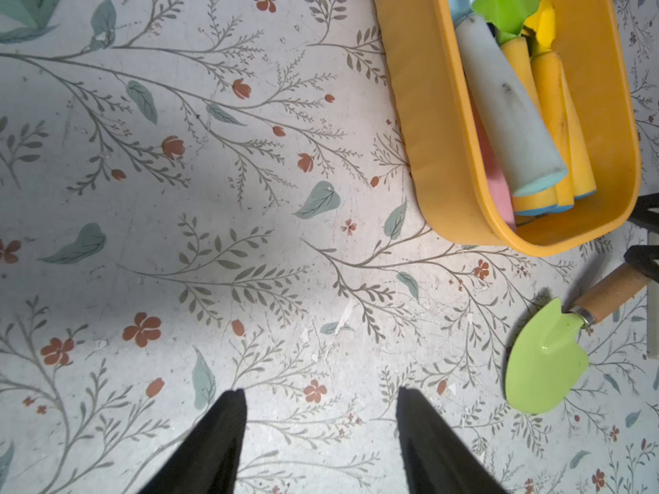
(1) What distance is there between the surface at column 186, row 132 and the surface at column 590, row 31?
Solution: 29.2 cm
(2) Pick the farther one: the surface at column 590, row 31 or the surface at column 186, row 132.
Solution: the surface at column 590, row 31
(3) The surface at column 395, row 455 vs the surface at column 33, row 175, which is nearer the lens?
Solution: the surface at column 33, row 175
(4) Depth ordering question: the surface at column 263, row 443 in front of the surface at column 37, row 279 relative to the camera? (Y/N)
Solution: N
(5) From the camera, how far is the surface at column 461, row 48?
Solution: 16.9 cm
